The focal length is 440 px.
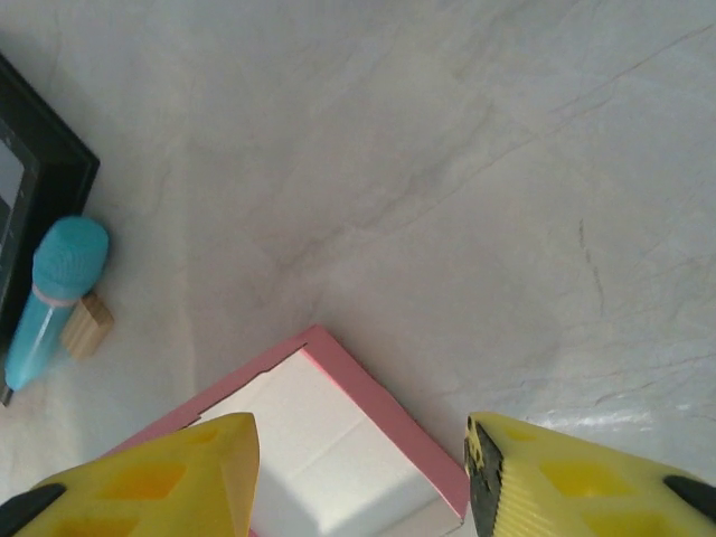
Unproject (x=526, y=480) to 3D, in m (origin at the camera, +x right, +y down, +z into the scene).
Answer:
(0.025, 0.030, 0.063)

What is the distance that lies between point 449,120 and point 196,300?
0.709 ft

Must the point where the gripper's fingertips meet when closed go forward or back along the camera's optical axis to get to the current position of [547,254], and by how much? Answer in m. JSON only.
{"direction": "forward", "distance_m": 0.116}

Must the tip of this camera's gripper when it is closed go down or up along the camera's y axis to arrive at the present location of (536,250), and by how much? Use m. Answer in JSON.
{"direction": "up", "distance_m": 0.045}

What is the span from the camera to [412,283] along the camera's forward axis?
0.798ft

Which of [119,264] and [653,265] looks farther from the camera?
[119,264]

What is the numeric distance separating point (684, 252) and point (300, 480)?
0.276 m

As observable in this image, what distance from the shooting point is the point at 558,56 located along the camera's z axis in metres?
0.188

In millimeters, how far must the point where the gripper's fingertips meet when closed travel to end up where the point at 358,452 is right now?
214

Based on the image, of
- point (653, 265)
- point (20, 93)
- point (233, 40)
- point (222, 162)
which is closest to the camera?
point (653, 265)

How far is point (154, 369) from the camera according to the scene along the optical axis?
0.364 m

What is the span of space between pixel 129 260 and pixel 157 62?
0.489ft

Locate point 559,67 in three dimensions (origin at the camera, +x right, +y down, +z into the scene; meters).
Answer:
(0.090, -0.088, 0.188)

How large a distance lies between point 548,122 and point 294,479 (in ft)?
0.935

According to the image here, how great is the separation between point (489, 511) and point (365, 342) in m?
0.189

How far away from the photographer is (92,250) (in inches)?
12.62

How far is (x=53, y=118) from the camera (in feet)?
1.096

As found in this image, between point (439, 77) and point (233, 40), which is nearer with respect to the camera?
point (439, 77)

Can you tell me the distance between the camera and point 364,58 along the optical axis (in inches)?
8.84

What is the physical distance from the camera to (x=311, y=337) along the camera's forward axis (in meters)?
0.268

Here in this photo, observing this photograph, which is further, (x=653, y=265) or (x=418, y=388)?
(x=418, y=388)

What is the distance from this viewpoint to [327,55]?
233mm

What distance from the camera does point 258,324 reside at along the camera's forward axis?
300 mm

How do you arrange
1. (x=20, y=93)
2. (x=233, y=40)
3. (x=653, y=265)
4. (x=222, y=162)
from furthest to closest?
(x=20, y=93)
(x=222, y=162)
(x=233, y=40)
(x=653, y=265)

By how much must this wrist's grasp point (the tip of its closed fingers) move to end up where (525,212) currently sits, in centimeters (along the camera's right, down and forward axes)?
(8.1, -6.3, 11.6)

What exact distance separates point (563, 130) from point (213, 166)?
0.205 meters

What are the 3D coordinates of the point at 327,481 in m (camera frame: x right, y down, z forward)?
(-0.018, 0.149, 0.308)
